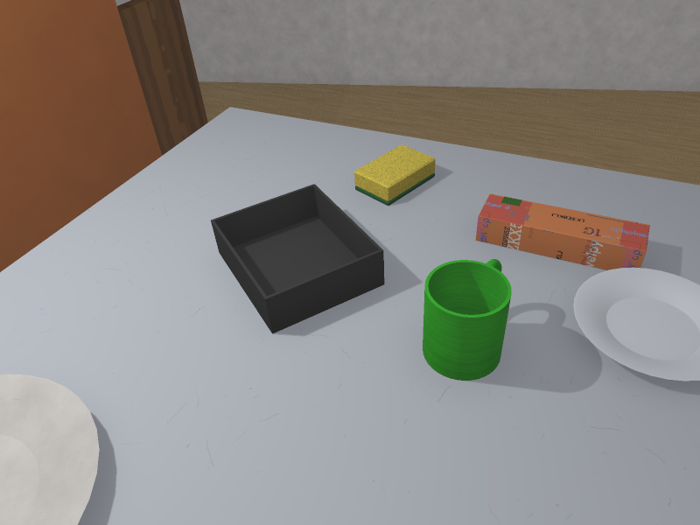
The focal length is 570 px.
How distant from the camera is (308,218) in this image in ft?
2.333

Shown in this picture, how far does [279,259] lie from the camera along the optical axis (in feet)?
2.145

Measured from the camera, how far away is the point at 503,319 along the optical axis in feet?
1.572

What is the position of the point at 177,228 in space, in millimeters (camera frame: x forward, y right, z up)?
(717, -217, 42)

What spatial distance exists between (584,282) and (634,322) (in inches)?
2.35

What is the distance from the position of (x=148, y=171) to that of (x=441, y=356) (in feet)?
1.790

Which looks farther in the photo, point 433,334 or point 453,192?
point 453,192

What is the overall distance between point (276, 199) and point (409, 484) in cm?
36.3

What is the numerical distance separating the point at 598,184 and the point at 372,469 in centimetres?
49.8

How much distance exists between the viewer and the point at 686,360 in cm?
50.7

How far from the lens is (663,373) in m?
0.487

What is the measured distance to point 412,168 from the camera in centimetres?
74.0

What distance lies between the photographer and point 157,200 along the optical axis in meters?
0.770

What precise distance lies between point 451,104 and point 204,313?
2487 mm

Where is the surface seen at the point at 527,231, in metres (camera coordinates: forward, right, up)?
(0.626, 0.194, 0.034)

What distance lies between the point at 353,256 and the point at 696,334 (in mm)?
347

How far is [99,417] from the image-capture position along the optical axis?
0.503 metres

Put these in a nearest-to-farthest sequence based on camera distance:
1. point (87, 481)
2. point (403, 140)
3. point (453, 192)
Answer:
point (87, 481) < point (453, 192) < point (403, 140)

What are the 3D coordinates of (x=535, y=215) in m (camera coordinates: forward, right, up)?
(0.635, 0.207, 0.052)

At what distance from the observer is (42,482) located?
45.2 centimetres

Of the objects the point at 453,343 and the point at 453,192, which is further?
the point at 453,192

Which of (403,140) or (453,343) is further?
(403,140)

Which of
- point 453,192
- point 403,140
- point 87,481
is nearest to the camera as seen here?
point 87,481
